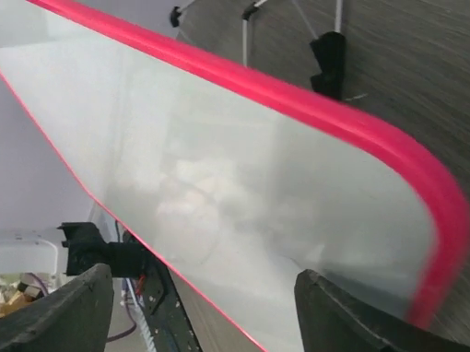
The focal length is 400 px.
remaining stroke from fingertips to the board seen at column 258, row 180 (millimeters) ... 17
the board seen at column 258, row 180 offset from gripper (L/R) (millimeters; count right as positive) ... 19
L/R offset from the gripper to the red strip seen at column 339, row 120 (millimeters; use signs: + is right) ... 34
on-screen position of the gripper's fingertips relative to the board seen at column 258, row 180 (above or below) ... below
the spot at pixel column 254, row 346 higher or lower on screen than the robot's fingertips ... lower
